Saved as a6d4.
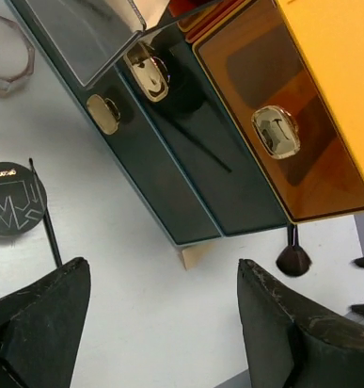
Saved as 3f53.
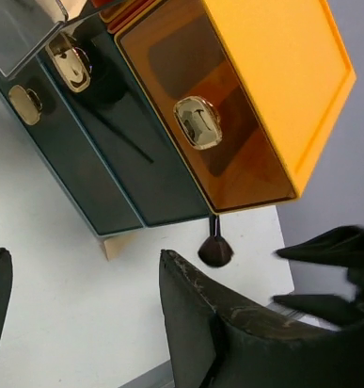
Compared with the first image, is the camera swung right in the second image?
yes
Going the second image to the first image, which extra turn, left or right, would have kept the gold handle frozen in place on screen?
right
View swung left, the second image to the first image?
yes
